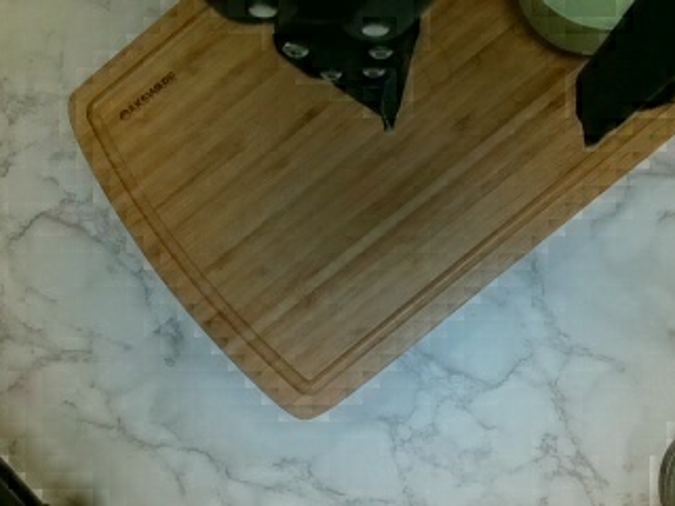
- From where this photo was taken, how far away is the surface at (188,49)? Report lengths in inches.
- 18.6 inches
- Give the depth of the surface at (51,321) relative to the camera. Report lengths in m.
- 0.481 meters
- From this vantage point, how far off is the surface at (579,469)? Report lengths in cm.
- 42.3 centimeters
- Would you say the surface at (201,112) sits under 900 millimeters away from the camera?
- yes
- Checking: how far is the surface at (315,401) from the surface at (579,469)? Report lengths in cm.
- 17.8 centimeters
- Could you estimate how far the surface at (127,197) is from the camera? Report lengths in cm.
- 46.7 centimeters
